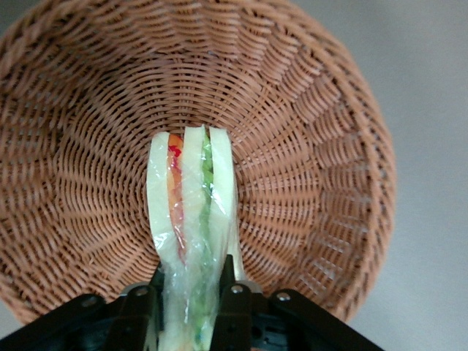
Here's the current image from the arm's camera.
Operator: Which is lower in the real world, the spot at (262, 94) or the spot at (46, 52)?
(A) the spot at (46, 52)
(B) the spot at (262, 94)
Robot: (B) the spot at (262, 94)
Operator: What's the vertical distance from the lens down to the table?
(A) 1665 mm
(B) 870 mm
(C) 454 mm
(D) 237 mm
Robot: (D) 237 mm
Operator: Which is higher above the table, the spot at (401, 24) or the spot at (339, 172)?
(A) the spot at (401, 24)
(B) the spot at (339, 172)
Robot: (B) the spot at (339, 172)
